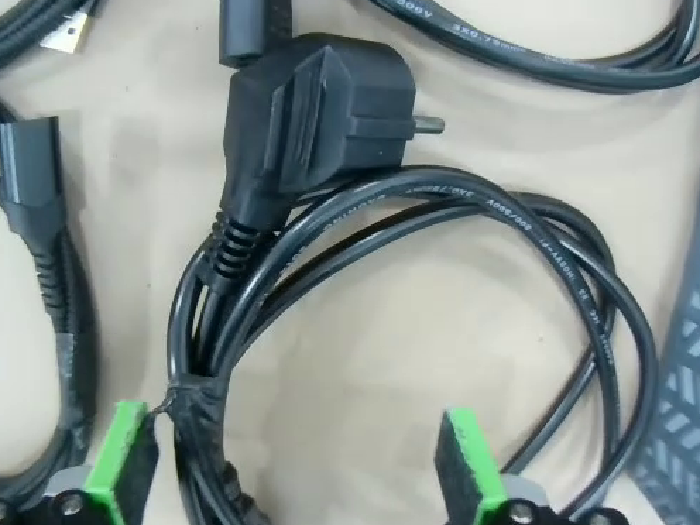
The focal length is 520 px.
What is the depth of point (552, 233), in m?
0.150
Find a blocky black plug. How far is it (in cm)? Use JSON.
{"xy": [319, 112], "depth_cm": 10.4}
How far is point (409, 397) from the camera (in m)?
0.169
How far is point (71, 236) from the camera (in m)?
0.140
